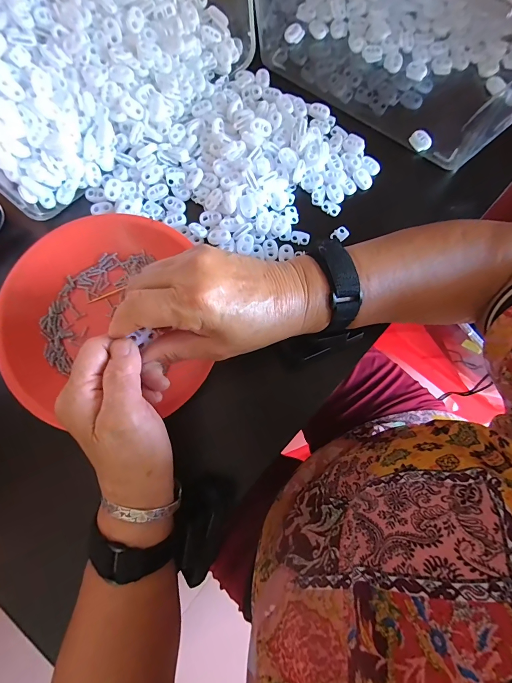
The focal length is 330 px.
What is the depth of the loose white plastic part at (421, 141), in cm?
35.0
